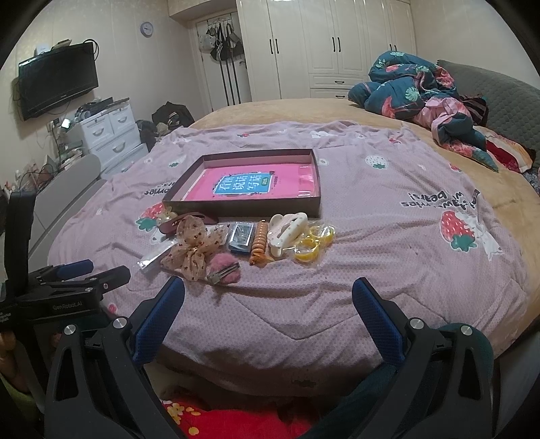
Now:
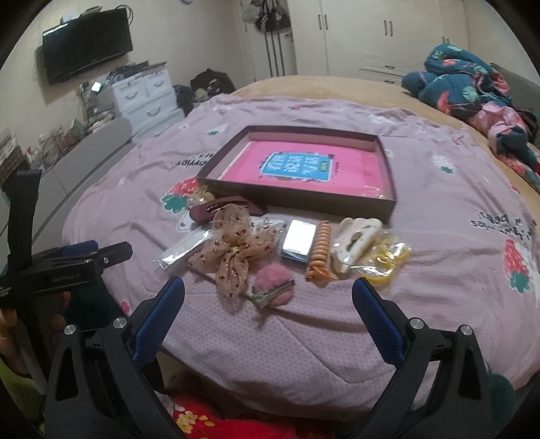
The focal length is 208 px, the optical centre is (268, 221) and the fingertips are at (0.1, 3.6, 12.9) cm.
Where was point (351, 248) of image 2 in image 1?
[281, 235]
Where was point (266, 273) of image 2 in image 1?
[216, 258]
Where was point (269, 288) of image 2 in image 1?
[219, 269]
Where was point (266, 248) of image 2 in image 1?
[215, 242]
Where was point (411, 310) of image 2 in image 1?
[342, 277]
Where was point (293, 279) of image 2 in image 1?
[238, 263]
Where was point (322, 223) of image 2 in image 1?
[260, 222]
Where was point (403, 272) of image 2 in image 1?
[330, 249]
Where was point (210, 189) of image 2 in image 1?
[173, 209]
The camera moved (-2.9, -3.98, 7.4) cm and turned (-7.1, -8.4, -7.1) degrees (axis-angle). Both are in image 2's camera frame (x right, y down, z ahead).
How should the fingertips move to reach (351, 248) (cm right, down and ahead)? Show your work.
In image 1: (281, 235)
Lens distortion: too large to triangulate
Depth by eye ~ 20.7 cm
Right of the camera ~ 8.9 cm
Down from the camera ~ 2.8 cm
From the fingertips = (right, down, depth) - fingertips = (8.9, 2.8, 20.7) - (0.1, 3.6, 12.9) = (8.8, -0.8, 7.8) cm
Would closing now pinch that exact spot? no
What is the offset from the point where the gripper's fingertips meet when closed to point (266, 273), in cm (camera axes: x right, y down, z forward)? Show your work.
In image 1: (216, 258)
Lens distortion: small
Corrected for the turn = (216, 258) rotated by (7.1, 8.4, 7.1) degrees = (245, 227)
Disparity in y = 227 - 273 = -46 px
Pixels from centre = 227 - 221 = 6 px
Depth = (focal length * move down - pixels from centre * move ahead) / disparity = (208 * (-3.98) - 6 * 7.4) / (-46) = (-827.84 - 44.4) / (-46) = -872.24 / (-46) = 19.0 cm
Right of the camera = (x - centre x) * depth / focal length = (266 - 268) * 19.0 / 208 = -0.2 cm
Down from the camera = (y - centre y) * depth / focal length = (273 - 221) * 19.0 / 208 = 4.8 cm
From the fingertips = (right, down, depth) - fingertips = (-0.2, 4.8, 19.0) - (0.1, 3.6, 12.9) = (-0.3, 1.2, 6.1) cm
Would closing now pinch that exact spot? no
